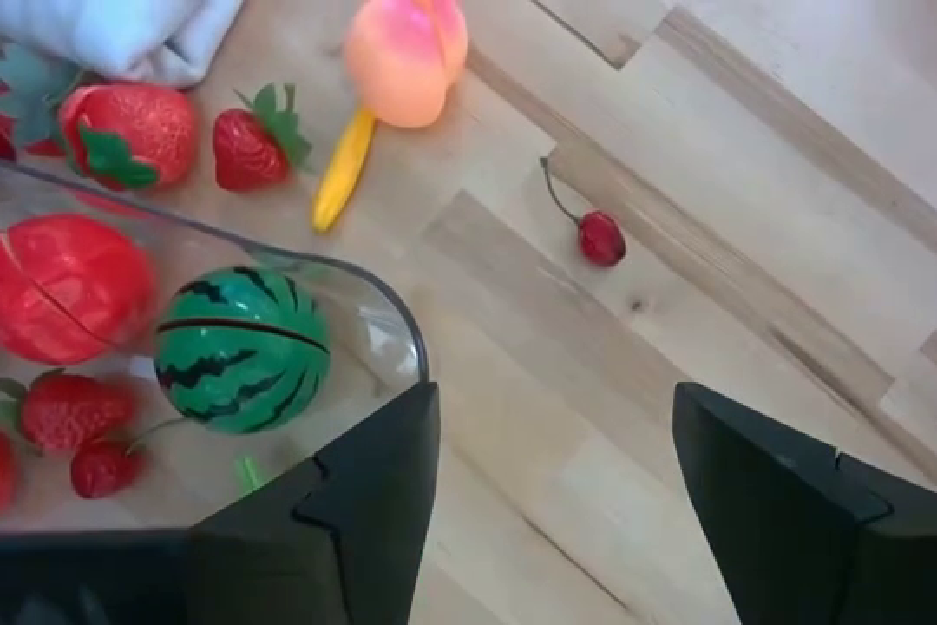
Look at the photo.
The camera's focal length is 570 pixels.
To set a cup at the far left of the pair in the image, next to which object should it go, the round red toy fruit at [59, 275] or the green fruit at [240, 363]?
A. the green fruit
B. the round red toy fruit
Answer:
B. the round red toy fruit
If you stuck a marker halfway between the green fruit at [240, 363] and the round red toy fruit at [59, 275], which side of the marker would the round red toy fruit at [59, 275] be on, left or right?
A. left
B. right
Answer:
A. left
